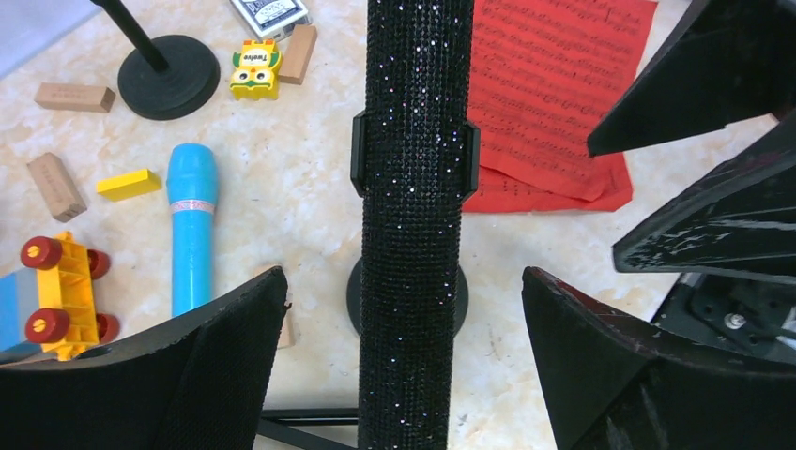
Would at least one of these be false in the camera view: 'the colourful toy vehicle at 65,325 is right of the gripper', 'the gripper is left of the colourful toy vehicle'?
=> yes
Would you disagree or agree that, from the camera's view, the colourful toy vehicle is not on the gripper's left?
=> disagree
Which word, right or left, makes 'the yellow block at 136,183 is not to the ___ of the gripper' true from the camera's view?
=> right
